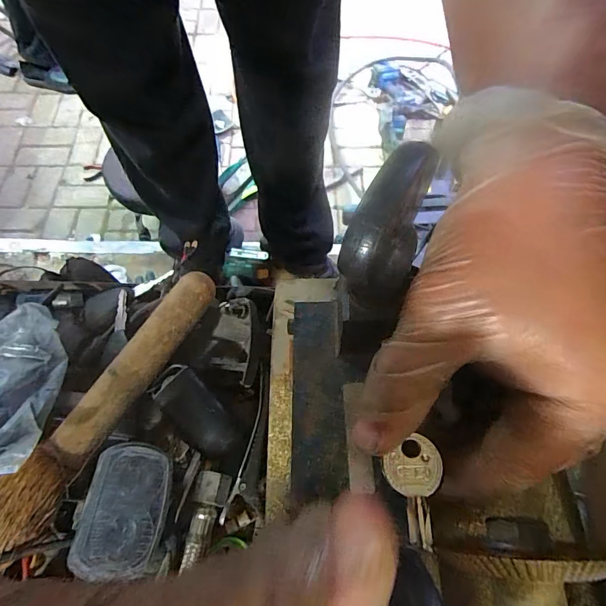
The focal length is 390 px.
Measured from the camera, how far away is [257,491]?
0.217m

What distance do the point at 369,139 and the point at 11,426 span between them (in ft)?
5.599

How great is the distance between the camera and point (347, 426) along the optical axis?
0.169 m

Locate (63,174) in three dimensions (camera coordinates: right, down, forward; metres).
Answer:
(-0.845, -0.454, 1.410)

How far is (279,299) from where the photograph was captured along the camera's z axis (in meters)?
0.254

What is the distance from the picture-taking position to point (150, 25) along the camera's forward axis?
1.674ft

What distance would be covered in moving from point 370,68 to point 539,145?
178.2 cm

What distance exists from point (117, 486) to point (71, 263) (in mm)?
250

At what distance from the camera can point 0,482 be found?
0.191 m

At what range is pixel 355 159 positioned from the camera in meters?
1.479

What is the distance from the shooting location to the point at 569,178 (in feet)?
0.377

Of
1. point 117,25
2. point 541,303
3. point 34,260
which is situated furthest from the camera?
point 34,260

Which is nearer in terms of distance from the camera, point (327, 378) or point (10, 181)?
point (327, 378)

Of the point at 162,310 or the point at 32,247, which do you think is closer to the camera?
the point at 162,310

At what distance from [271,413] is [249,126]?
0.571 meters

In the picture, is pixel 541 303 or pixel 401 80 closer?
pixel 541 303

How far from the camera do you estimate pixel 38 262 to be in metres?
0.914

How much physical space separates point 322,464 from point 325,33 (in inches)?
22.21

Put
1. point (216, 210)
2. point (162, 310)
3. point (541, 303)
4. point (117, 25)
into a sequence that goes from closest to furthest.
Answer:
point (541, 303) < point (162, 310) < point (117, 25) < point (216, 210)

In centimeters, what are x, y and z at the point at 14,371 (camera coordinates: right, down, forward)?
(-16.1, 3.8, 22.2)

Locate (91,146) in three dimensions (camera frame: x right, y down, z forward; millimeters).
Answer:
(-777, -572, 1466)

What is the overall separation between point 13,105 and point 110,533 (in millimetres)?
1918

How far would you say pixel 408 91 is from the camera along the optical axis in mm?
1630
